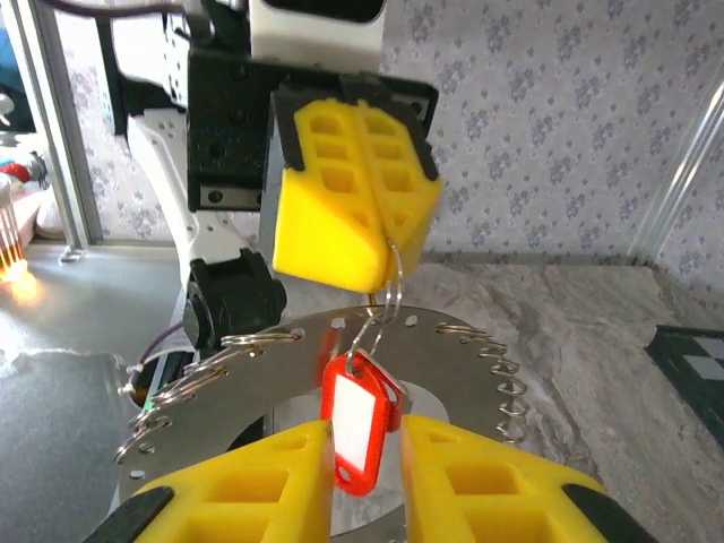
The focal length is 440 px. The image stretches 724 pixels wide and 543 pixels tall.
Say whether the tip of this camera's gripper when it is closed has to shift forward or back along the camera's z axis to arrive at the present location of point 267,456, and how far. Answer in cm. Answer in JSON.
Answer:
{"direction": "back", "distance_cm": 2.0}

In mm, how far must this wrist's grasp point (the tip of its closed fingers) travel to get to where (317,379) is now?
38

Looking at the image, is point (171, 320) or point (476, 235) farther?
point (476, 235)

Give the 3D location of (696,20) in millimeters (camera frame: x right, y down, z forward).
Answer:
(507, -383, 669)

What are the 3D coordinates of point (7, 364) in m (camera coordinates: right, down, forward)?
(-0.380, 0.099, 0.467)

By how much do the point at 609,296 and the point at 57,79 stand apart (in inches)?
34.34

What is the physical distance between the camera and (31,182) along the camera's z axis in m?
0.814

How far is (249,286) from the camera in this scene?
0.408 metres

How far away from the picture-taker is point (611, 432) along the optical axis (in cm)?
48.1

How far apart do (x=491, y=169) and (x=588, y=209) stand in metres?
0.228

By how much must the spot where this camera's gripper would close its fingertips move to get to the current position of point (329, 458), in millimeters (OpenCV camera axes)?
(-8, 3, -4)

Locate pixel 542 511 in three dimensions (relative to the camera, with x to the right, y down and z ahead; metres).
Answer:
(0.024, 0.032, 0.058)

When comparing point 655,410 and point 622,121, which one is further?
point 622,121

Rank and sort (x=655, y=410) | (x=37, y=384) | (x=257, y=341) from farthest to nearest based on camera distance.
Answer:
(x=655, y=410) → (x=37, y=384) → (x=257, y=341)

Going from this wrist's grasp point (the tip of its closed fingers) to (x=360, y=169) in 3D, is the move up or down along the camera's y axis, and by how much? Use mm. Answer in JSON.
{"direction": "up", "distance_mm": 66}

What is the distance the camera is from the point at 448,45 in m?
0.634

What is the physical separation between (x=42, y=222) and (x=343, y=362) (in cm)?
75.7

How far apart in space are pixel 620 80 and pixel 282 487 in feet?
2.737

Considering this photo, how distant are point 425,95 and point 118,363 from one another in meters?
0.458

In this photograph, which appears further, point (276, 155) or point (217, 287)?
point (217, 287)

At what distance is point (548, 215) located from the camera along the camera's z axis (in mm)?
819

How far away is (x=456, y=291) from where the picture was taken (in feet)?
2.275

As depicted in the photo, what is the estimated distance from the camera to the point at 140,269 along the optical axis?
0.646 m

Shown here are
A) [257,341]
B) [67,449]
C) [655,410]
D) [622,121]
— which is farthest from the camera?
[622,121]

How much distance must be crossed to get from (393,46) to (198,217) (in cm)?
38.8

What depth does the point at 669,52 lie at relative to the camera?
0.689m

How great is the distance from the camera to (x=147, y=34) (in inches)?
14.45
